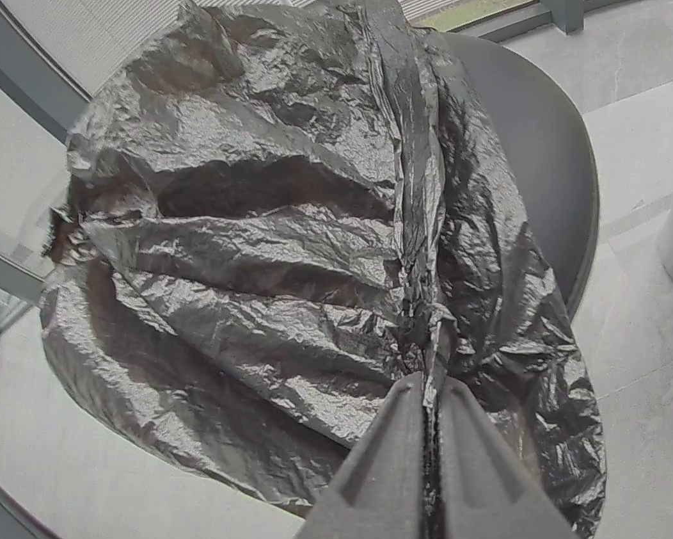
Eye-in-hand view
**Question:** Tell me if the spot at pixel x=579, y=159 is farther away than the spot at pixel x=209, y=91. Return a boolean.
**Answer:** false

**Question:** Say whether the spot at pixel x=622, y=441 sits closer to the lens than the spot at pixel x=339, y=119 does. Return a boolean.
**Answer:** false

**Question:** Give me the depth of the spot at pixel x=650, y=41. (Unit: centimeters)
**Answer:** 47.2 centimetres

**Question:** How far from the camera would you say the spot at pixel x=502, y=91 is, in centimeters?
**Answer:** 14.3 centimetres

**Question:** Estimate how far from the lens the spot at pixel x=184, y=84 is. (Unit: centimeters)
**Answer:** 13.8 centimetres

